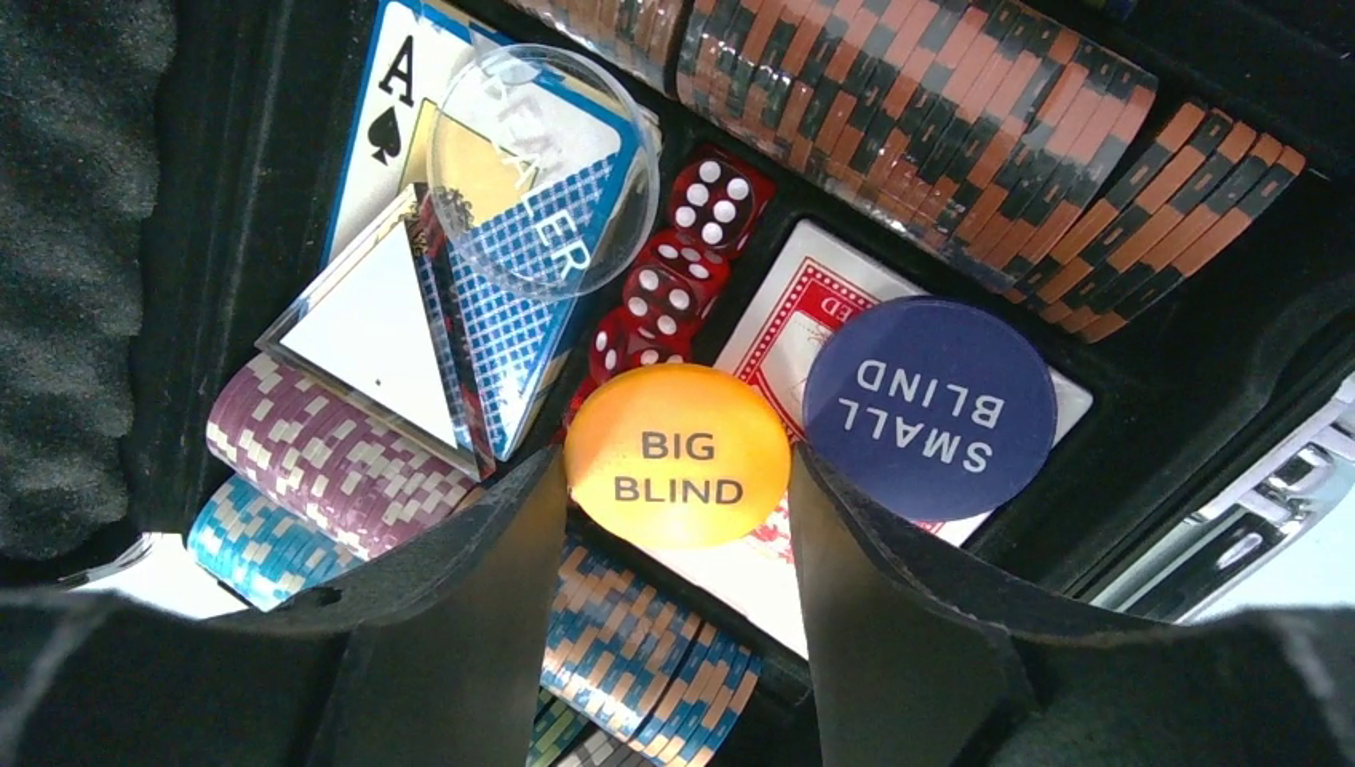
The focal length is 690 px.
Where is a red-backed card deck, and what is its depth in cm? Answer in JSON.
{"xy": [793, 306], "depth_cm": 13.9}
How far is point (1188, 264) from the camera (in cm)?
9.8
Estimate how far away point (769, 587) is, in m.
0.17
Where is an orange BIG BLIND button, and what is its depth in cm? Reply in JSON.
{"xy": [678, 453], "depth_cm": 14.2}
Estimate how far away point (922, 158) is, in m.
0.10
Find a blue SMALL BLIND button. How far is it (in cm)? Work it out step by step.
Pixel: (932, 408)
Endpoints: (829, 337), (1036, 475)
Size in the image = sqrt((1036 - 829)**2 + (475 - 337)**2) = 249 px
Actual size ~ 4.7 cm
Distance = focal length * actual size / size in the image = 690 * 4.7 / 249 = 13.0 cm
